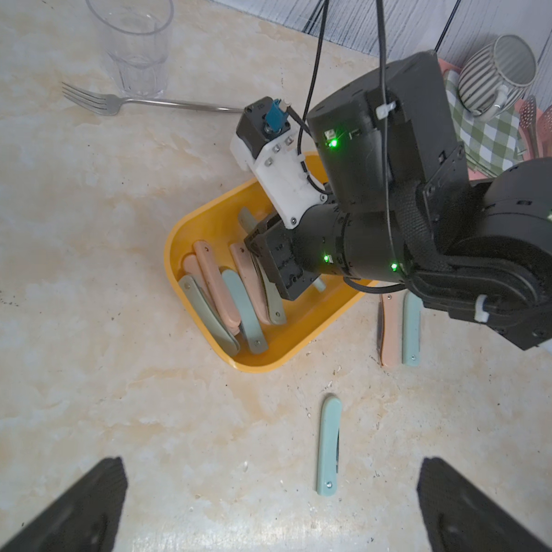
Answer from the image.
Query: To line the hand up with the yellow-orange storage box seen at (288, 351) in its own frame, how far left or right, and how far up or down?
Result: 2.7 centimeters right, 9.4 centimeters down.
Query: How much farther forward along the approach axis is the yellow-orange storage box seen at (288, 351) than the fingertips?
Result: 17.2 centimeters.
